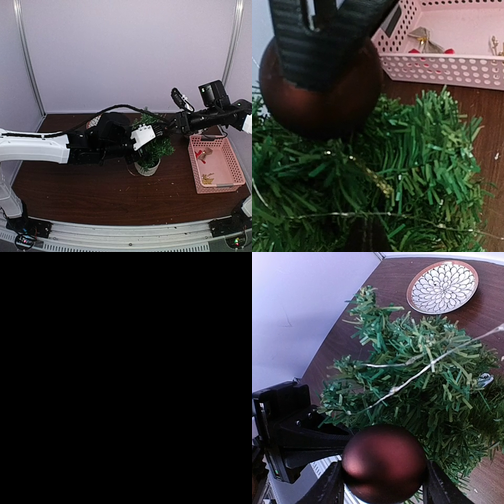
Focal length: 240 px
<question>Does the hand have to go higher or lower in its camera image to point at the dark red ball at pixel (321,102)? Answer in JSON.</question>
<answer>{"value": "up"}</answer>
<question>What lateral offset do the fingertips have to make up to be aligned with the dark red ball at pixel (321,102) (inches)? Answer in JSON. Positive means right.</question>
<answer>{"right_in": -0.6}</answer>
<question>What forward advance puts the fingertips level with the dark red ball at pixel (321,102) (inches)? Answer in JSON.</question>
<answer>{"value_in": 0.3}</answer>
